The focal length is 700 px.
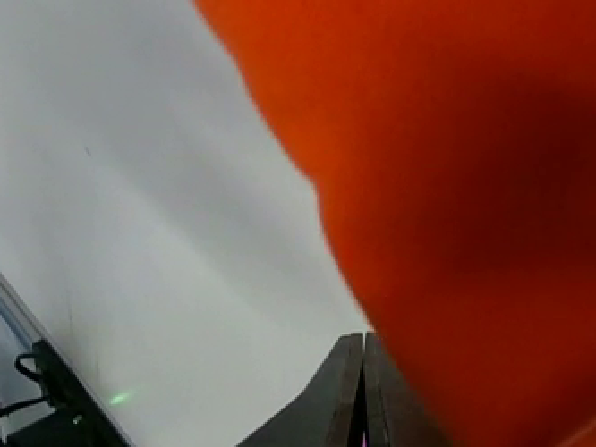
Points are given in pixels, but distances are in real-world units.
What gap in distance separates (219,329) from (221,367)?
28 mm

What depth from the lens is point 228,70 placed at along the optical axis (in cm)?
29.4

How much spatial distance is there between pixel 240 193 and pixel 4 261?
470 millimetres

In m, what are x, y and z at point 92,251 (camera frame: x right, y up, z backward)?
(-0.141, -0.020, -0.497)

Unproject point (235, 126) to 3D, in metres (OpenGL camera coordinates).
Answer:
(-0.026, 0.041, -0.304)

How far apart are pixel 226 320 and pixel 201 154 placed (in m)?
0.093

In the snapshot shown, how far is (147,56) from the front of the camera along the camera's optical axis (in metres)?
0.342

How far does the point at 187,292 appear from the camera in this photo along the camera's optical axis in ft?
1.307

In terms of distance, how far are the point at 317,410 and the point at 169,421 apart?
0.425m

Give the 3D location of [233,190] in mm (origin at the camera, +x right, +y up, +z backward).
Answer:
(-28, 15, -323)

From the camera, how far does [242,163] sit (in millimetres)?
310

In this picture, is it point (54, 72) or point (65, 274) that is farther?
point (65, 274)

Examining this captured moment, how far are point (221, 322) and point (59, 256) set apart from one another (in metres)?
0.226

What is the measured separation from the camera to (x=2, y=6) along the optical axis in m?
0.465

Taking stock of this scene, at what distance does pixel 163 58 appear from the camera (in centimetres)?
33.1

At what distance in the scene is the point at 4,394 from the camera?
0.896 meters

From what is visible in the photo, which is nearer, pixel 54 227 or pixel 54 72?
pixel 54 72

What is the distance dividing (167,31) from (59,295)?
1.110ft

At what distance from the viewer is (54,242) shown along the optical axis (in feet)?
1.818

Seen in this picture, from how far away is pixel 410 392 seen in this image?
10.3 centimetres
